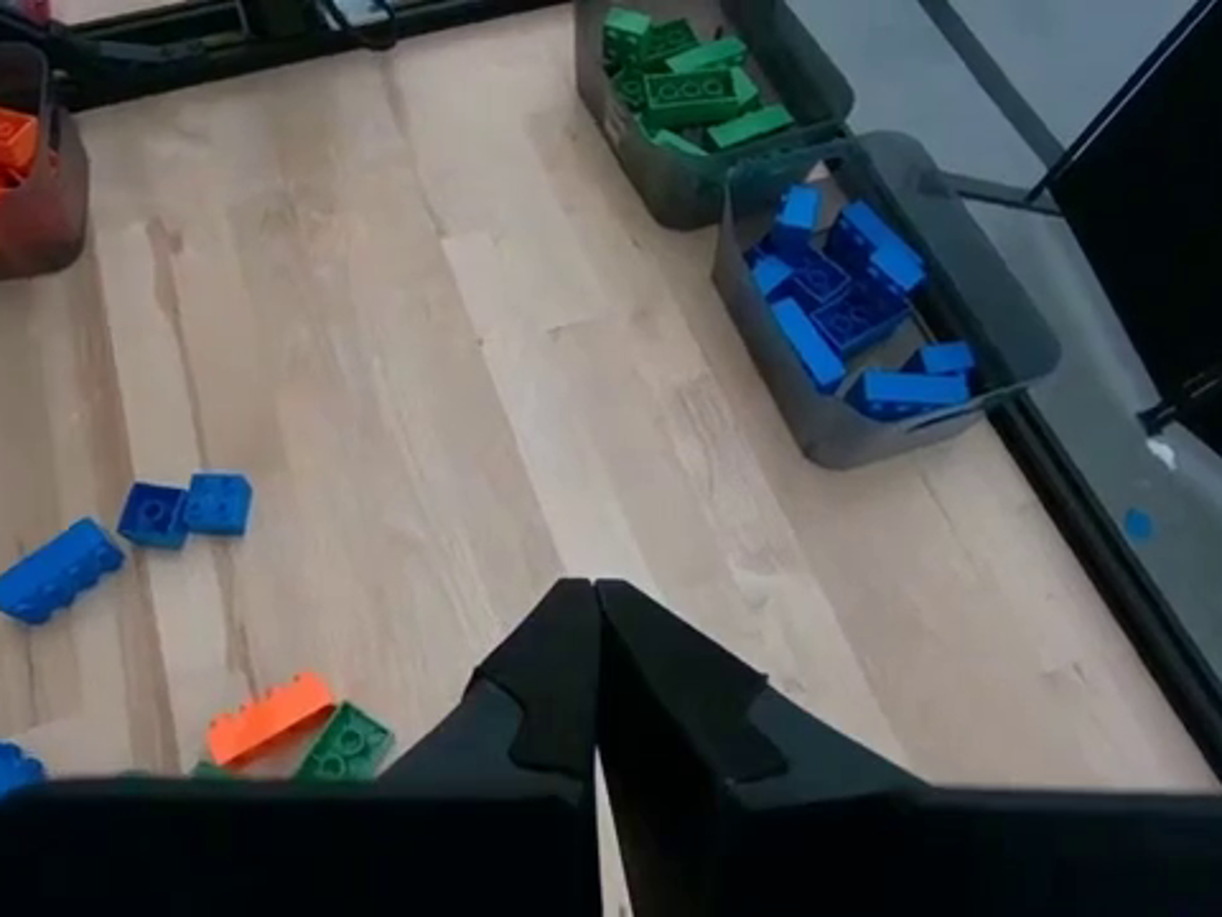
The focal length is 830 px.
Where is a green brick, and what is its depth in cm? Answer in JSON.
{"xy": [688, 98], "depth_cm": 60.0}
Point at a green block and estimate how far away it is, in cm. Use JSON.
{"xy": [355, 739], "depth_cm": 43.3}
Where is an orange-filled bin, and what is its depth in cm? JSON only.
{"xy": [21, 233], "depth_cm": 54.4}
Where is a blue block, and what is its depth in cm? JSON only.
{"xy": [44, 582], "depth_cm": 45.2}
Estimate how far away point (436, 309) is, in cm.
57.0
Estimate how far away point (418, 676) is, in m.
0.466
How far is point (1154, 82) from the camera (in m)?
1.397
